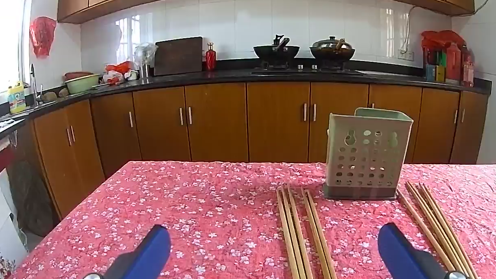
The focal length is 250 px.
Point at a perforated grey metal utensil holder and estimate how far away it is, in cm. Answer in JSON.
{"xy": [368, 142], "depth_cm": 36.7}
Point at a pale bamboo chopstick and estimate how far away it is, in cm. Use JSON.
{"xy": [280, 201], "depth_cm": 39.7}
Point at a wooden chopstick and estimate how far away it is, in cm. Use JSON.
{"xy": [316, 218], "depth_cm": 35.2}
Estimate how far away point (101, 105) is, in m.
1.417
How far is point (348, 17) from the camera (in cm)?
178.0
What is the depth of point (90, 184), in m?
1.418
